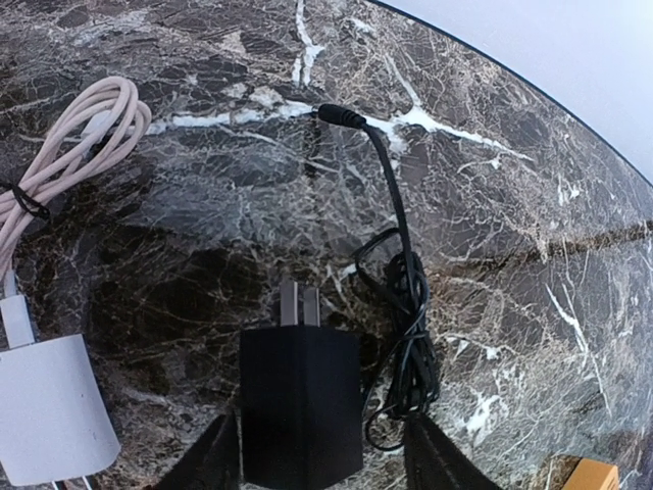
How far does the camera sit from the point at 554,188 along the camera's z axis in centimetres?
21.4

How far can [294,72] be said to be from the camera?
152 millimetres

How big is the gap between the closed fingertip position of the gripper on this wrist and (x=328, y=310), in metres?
0.052

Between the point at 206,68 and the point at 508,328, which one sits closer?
the point at 206,68

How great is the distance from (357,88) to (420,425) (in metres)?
0.151

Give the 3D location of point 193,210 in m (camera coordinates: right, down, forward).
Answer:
(-0.046, -0.013, 0.125)

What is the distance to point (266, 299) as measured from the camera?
0.422ft

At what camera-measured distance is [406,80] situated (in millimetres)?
178

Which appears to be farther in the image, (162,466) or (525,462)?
(525,462)

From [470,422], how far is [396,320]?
74 mm

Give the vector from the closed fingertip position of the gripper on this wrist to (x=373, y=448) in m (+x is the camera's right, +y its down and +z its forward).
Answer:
(0.021, 0.032, 0.039)

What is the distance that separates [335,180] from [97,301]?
0.350ft

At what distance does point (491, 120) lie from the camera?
19.9cm

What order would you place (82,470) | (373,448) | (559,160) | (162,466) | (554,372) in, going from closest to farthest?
(82,470) < (162,466) < (373,448) < (554,372) < (559,160)

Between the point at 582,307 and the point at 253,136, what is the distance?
248 mm

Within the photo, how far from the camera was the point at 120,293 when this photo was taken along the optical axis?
0.362 ft

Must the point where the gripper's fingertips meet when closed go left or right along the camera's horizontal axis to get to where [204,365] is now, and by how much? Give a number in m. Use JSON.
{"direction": "left", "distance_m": 0.043}

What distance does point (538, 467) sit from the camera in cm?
16.5

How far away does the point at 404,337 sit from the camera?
12.4 centimetres

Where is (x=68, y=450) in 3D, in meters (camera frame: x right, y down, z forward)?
(-0.073, 0.059, 0.072)

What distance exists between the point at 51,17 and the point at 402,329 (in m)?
0.223

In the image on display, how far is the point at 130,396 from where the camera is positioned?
10.4 centimetres

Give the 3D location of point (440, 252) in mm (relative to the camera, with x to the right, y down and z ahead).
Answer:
(59, 3, 162)

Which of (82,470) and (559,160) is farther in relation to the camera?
(559,160)

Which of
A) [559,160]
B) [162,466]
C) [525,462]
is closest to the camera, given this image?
[162,466]

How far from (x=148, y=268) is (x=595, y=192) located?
1.121 feet

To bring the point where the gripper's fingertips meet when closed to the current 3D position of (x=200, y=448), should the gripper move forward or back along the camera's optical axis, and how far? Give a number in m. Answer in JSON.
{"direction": "back", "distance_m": 0.022}
